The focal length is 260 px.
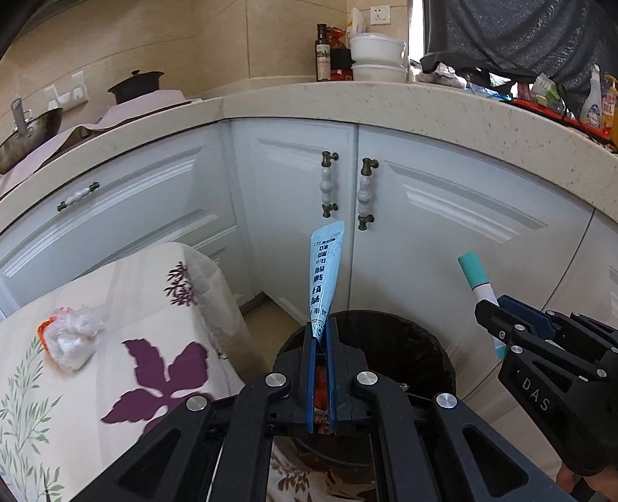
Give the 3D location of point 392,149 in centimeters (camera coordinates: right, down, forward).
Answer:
(11.2, -14.2, 31.8)

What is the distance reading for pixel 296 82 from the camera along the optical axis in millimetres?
706

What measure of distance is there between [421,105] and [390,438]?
296 millimetres

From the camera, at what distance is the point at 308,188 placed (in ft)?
1.589

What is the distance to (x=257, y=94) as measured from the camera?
42.2 centimetres

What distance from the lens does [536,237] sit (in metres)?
0.209

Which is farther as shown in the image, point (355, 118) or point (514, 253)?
point (355, 118)

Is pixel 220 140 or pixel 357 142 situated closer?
pixel 357 142

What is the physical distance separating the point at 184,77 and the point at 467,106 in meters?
1.128

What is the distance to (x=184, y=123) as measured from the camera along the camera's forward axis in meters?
0.486

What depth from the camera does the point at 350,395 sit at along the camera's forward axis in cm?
6.7

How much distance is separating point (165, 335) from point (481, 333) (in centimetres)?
42.6

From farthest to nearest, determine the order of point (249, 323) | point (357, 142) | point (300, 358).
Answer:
1. point (249, 323)
2. point (357, 142)
3. point (300, 358)

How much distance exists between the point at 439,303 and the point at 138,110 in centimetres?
80.4

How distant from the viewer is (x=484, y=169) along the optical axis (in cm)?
23.1

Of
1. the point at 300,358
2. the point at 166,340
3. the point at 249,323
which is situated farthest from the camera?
the point at 249,323

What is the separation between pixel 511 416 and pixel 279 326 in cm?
77.3

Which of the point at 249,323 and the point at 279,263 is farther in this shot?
the point at 249,323

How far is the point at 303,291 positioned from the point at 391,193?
1.378ft

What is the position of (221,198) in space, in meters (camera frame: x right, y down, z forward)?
(-0.243, -0.149, 0.672)

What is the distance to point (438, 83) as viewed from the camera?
2.009 feet

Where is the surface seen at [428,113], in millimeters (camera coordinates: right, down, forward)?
(129, -154, 229)

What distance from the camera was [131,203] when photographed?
19.24 inches
